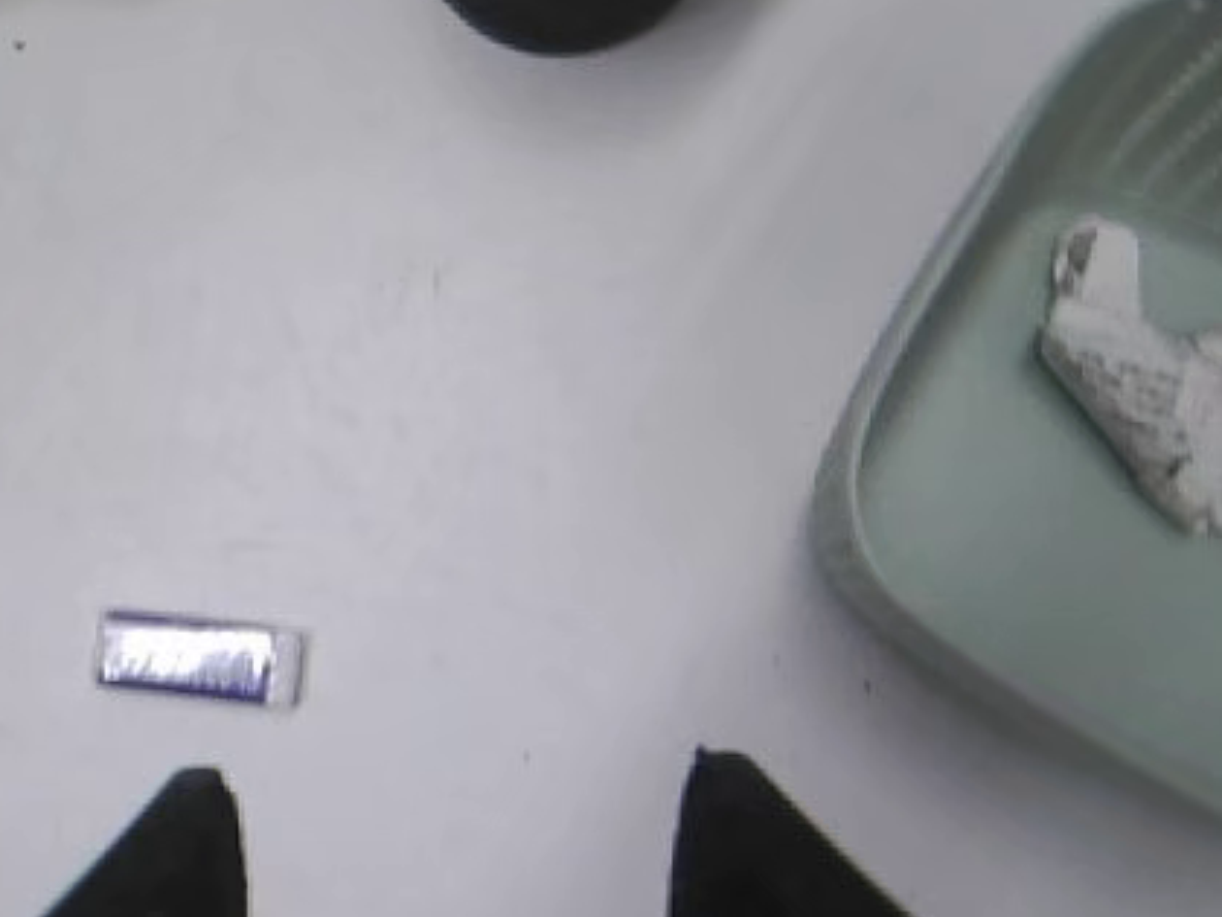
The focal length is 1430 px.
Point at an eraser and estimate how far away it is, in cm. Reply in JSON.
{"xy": [205, 659], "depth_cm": 36.3}
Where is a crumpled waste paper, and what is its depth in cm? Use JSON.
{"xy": [1185, 388], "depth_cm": 33.5}
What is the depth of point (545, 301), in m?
0.36
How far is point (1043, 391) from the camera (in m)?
0.36
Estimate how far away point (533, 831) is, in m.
0.36
